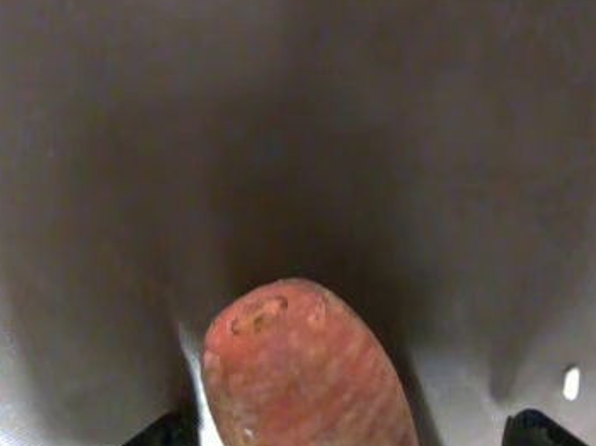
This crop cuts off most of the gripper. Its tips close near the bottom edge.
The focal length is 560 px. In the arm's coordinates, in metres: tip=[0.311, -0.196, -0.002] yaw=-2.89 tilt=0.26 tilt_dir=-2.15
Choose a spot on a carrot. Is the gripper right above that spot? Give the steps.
Carrot: pixel (305, 399)
Going straight down, the gripper lands at: (340, 441)
Error right in the picture ≈ -0.008 m
Error up in the picture ≈ 0.020 m
Picture right, in the arm's axes = (cos(yaw), sin(yaw)) = (cos(-2.89), sin(-2.89)) = (-0.969, -0.249)
Picture up, in the arm's axes = (-sin(yaw), cos(yaw)) = (0.249, -0.969)
Move = error right × picture right + error up × picture up = -0.008 × (-0.969, -0.249) + 0.020 × (0.249, -0.969) = (0.013, -0.017) m
Goal = tip + move = (0.311, -0.196) + (0.013, -0.017) = (0.324, -0.213) m
Length of the move = √(0.013² + (-0.017)²) = 0.021 m
Lined up (within 0.02 m)? 0.021 ≥ 0.02, so no
